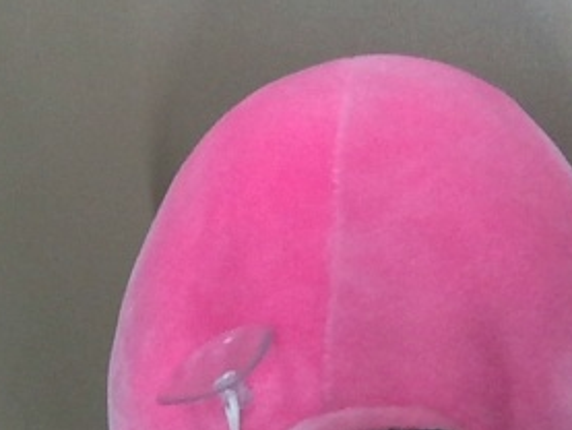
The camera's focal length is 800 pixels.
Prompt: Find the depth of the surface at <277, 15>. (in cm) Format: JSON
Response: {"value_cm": 26.8}

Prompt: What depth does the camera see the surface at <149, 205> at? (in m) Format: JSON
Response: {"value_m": 0.299}

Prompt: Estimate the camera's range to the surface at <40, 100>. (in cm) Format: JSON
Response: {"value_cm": 30.1}

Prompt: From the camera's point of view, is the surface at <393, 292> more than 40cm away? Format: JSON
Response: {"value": false}

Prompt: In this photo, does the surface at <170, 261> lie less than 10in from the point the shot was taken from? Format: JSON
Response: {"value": true}

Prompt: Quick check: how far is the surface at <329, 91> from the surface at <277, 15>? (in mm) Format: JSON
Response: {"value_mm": 83}

